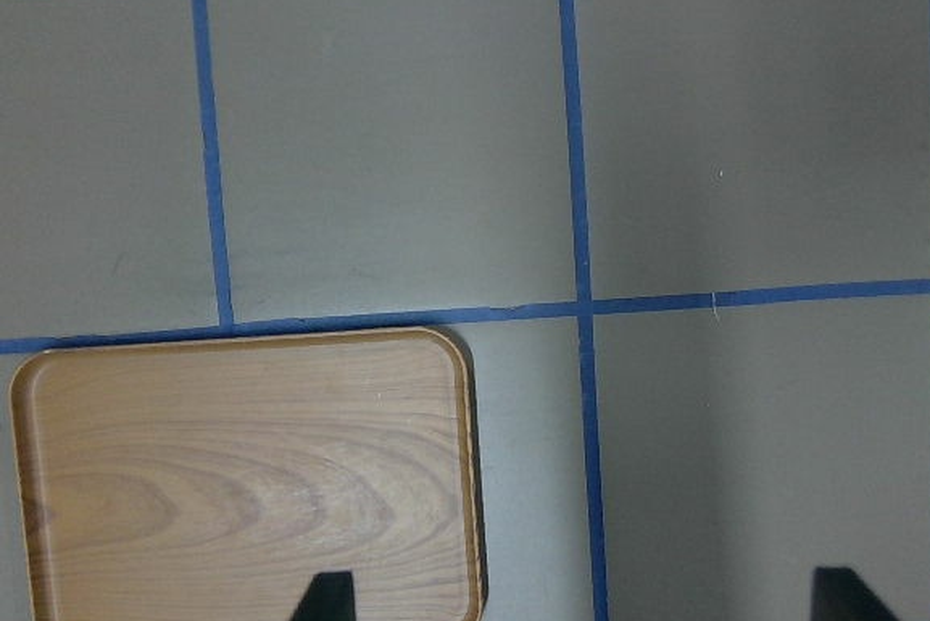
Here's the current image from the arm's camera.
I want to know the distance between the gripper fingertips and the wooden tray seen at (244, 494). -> 41.2 cm
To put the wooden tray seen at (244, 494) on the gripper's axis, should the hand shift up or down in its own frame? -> down
